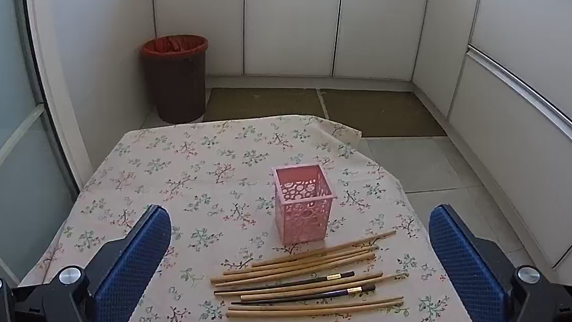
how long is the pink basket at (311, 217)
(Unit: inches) Somewhere around 4.6 in.
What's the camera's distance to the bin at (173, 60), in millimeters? The depth is 1021 mm.
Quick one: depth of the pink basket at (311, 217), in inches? That's 17.2 in.
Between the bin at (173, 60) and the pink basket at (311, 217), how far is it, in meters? approx 0.815 m
